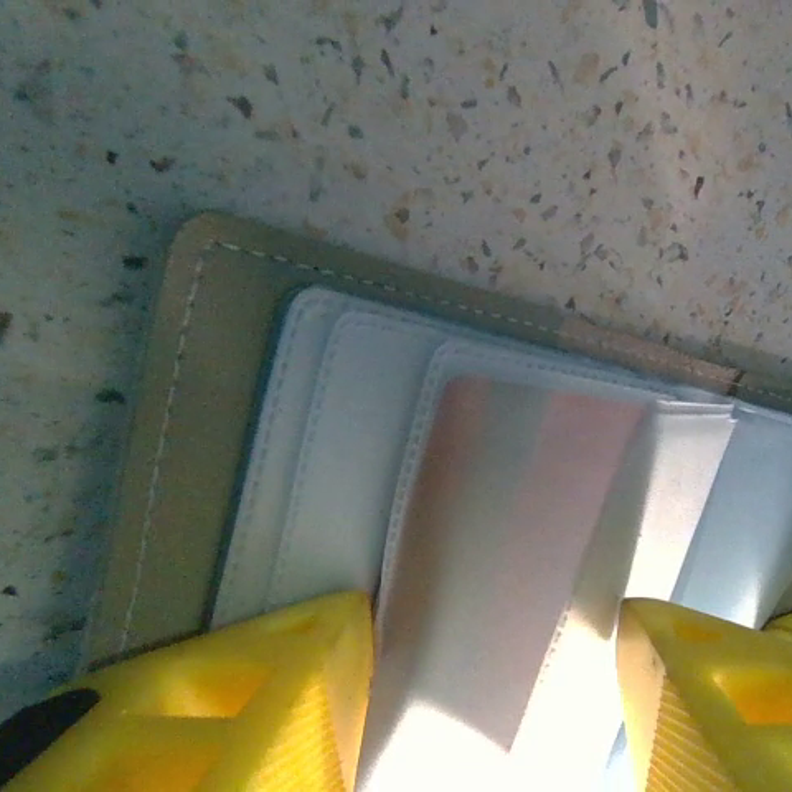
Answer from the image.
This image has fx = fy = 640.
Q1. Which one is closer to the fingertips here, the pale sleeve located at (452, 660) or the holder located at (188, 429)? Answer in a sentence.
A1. The pale sleeve is closer.

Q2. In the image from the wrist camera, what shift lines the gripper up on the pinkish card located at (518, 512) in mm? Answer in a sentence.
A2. Go 4 mm right and 6 mm up.

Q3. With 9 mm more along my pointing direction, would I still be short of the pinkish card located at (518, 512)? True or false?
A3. true

